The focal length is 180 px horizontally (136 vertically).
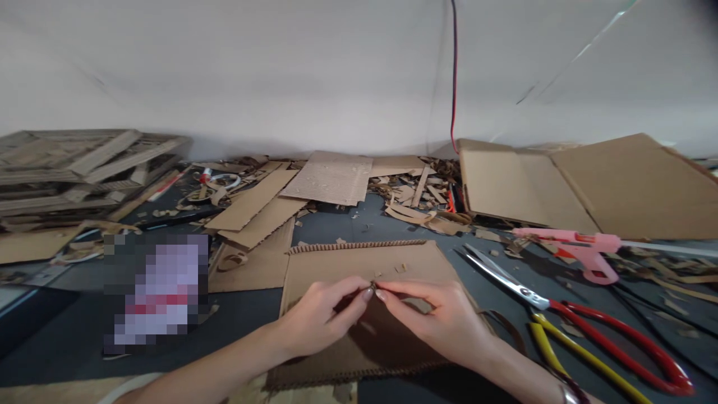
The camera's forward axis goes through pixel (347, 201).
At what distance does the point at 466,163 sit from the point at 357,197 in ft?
0.99

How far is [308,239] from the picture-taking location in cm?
32.4

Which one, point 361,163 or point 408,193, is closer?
point 408,193

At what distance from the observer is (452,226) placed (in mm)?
328

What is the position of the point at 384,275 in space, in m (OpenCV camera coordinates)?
(0.055, 0.144, 0.261)

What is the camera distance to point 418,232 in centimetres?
34.1

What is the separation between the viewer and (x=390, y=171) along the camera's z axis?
1.622 ft

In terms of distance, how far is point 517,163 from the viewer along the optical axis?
1.500 feet

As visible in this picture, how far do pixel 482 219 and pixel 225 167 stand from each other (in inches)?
26.48

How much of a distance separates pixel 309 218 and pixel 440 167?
0.44 metres

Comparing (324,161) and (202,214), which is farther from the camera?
(324,161)

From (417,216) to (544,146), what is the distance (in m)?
0.58

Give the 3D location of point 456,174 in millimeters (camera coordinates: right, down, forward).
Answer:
(299, -97, 486)

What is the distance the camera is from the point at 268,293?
0.806 feet

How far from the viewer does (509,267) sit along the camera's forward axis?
0.28 meters

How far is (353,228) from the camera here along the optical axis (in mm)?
346

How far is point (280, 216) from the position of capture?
0.33 metres

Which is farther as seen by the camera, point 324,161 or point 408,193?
point 324,161

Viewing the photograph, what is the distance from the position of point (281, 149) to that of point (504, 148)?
65.5 centimetres

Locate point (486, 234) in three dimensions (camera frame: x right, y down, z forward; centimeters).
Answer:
(26.4, 8.4, 33.6)

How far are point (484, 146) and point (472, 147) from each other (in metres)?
0.05
